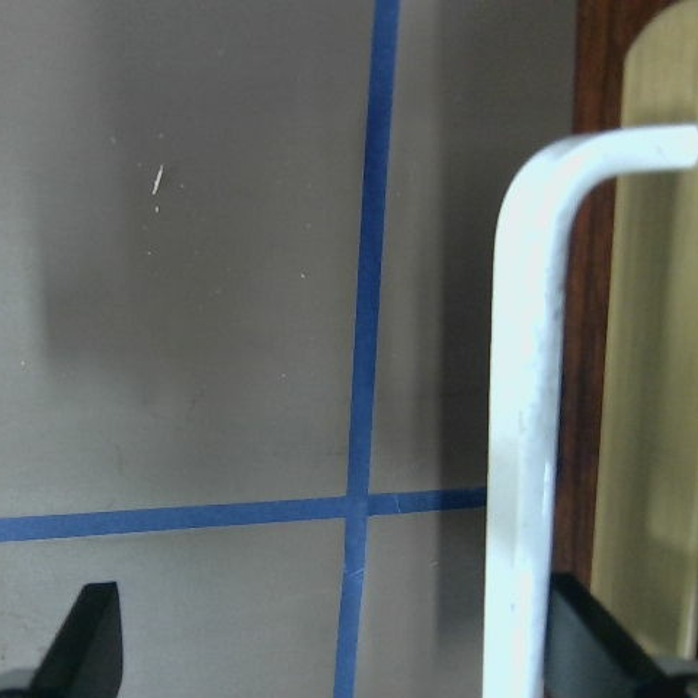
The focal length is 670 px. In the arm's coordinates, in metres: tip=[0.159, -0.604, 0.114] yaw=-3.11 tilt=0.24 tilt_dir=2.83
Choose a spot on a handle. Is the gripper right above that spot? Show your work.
Handle: at (547, 189)
Spot straight below the gripper: (234, 439)
Offset right in the picture ≈ 0.044 m
Offset up in the picture ≈ 0.093 m
Picture right, in the arm's axes = (cos(yaw), sin(yaw)) = (cos(-3.11), sin(-3.11)) = (-1.000, -0.032)
Picture up, in the arm's axes = (-sin(yaw), cos(yaw)) = (0.032, -1.000)
Move = offset right · picture right + offset up · picture up = 0.044 · (-1.000, -0.032) + 0.093 · (0.032, -1.000) = (-0.041, -0.094) m
Goal = tip + move = (0.159, -0.604) + (-0.041, -0.094) = (0.118, -0.698) m
Distance to move = √((-0.041)² + (-0.094)²) = 0.103 m
Lined up (within 0.02 m)? 0.103 ≥ 0.02, so no
